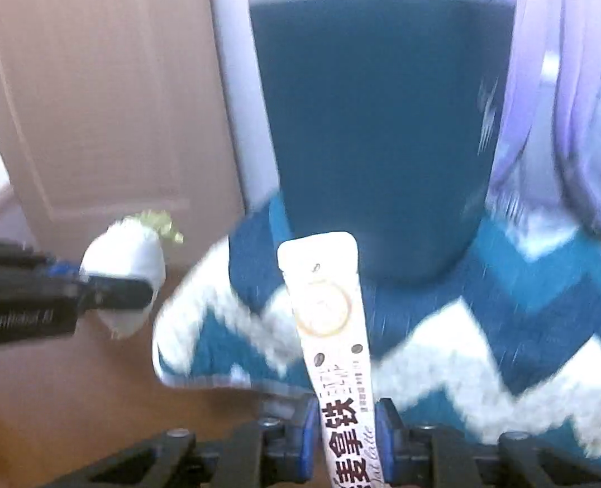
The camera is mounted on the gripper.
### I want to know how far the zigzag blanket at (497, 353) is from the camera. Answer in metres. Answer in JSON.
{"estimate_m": 0.336}

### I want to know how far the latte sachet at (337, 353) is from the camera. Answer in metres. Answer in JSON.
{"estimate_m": 0.121}

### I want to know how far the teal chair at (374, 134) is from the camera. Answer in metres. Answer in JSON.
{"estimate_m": 0.320}

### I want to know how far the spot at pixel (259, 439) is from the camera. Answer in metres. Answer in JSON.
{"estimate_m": 0.086}

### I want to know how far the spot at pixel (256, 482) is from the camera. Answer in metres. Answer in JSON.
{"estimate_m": 0.066}

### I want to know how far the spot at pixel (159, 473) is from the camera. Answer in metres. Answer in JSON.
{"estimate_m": 0.068}

